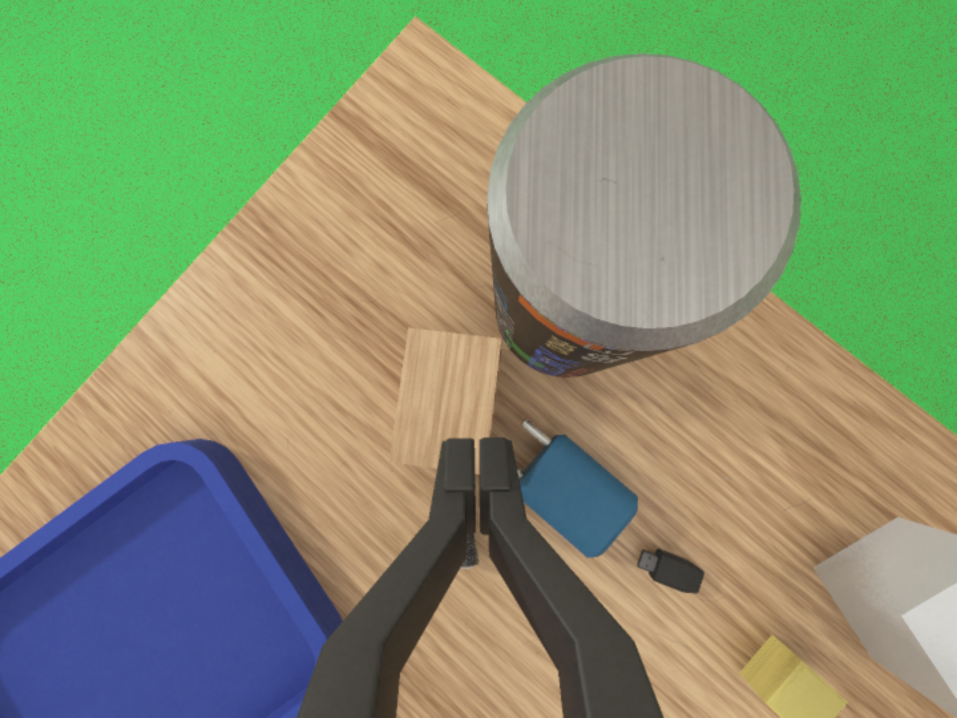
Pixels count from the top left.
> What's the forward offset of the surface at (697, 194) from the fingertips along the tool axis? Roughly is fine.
21 millimeters
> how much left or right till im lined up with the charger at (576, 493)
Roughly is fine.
right: 41 millimeters
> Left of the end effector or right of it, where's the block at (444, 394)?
left
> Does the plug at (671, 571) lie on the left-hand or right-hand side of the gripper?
right
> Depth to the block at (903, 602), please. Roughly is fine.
156 millimeters
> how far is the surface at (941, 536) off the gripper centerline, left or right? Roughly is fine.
right: 182 millimeters
